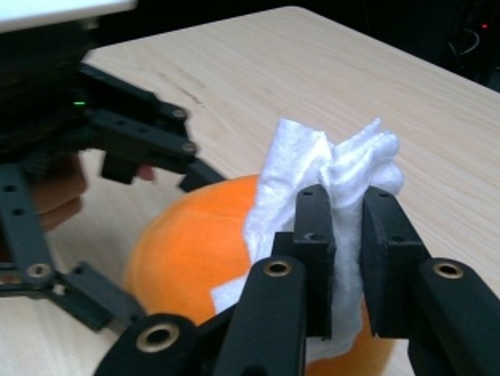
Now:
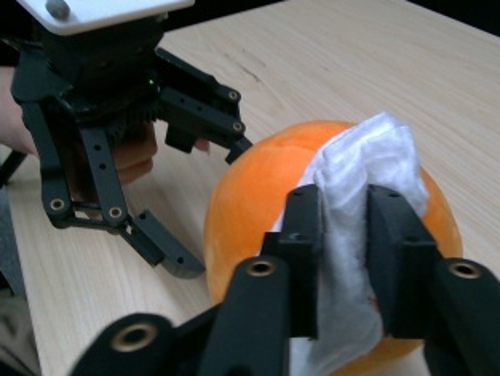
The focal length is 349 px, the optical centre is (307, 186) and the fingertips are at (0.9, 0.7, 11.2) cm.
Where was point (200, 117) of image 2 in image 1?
[144, 140]
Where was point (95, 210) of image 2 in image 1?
[9, 271]
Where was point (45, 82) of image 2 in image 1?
out of view
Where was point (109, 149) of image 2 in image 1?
[27, 189]
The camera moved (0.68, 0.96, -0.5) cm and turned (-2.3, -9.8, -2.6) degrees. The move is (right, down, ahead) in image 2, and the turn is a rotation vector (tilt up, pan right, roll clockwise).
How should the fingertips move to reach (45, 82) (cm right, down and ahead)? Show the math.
In image 1: out of view, so can't triangulate
Estimated depth ≈ 16.4 cm
Right of the camera ≈ -12.5 cm
Down from the camera ≈ -5.0 cm
Offset = (right, down, depth) - fingertips = (-12.5, -5.0, 16.4) - (0.9, 0.7, 11.2) = (-13.4, -5.7, 5.2) cm
Between the fingers? no
